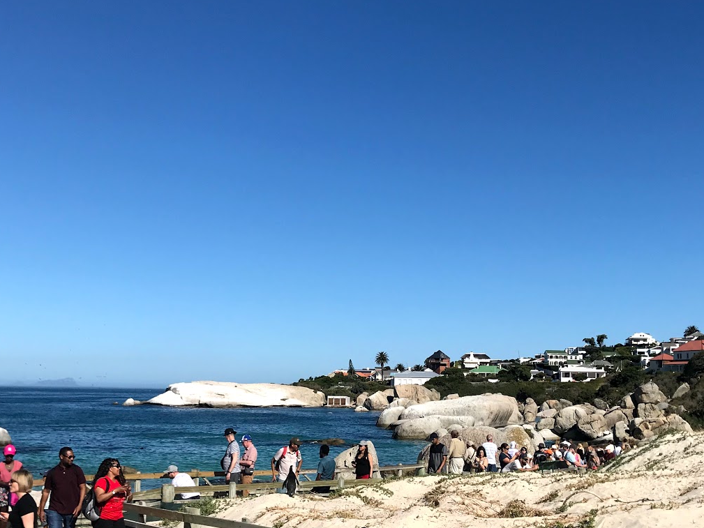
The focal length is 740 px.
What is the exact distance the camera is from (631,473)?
56.0ft

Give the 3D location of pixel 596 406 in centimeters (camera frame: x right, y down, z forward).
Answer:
(2225, 1303, 6642)

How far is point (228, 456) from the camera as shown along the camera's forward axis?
17601mm

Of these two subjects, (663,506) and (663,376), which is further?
(663,376)

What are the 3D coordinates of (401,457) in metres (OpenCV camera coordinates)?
(3.07, 12.03, 45.15)

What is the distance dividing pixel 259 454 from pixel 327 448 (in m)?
33.0

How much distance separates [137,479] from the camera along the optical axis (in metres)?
18.3

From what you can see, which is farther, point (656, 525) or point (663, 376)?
point (663, 376)

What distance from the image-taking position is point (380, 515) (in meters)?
13.5

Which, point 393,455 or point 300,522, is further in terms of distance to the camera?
point 393,455

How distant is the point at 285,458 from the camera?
1698 cm

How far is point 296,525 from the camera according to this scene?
13.1 m

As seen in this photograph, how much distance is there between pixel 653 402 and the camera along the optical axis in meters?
54.5

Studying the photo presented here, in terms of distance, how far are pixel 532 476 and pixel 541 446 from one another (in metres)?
12.8

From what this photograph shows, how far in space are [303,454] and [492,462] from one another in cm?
3127

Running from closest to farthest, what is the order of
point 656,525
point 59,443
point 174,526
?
1. point 656,525
2. point 174,526
3. point 59,443

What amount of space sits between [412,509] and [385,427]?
209ft

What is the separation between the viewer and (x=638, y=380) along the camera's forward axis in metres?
75.1

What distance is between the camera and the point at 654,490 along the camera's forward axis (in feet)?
48.0

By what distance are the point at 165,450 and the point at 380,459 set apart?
54.3ft

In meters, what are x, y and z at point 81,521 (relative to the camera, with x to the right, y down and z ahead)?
(-6.09, 5.83, 16.57)

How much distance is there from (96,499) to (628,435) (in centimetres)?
3548

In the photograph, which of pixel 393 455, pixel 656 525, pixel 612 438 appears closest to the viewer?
pixel 656 525
